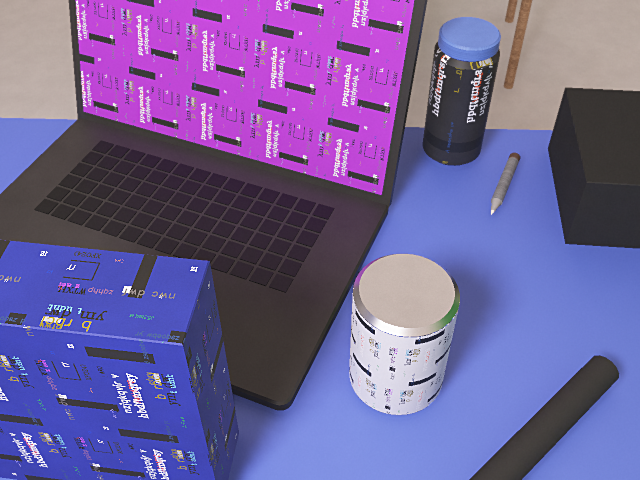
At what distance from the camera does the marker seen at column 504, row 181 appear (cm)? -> 73.1 cm
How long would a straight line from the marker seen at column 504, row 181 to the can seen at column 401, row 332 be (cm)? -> 29.8 cm
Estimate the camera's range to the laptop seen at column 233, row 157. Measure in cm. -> 75.0 cm
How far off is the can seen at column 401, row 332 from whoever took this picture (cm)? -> 48.9 cm
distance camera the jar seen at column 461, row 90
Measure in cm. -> 68.9 cm
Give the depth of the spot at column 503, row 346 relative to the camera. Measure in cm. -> 61.1 cm
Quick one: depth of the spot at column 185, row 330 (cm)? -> 38.1 cm
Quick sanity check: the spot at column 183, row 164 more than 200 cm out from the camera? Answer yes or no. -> No
